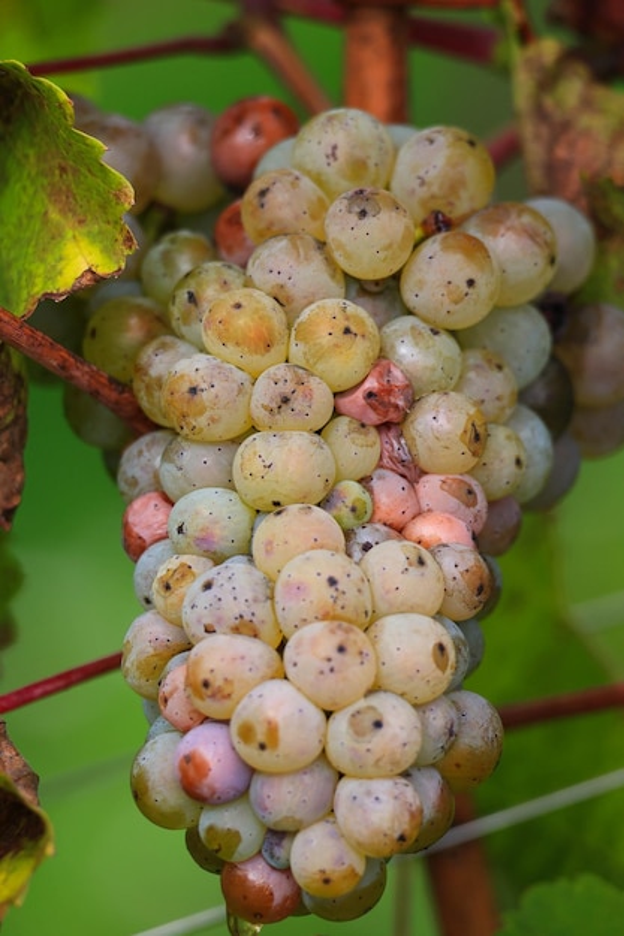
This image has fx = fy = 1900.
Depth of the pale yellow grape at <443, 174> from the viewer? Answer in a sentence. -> The image puts the pale yellow grape at <443, 174> at a depth of 0.280 meters.
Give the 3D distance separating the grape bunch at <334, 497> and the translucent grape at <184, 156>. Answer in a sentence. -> The straight-line distance between the grape bunch at <334, 497> and the translucent grape at <184, 156> is 0.081 meters.
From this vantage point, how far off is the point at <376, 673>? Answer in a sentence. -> The distance from the camera to the point at <376, 673> is 0.239 meters.
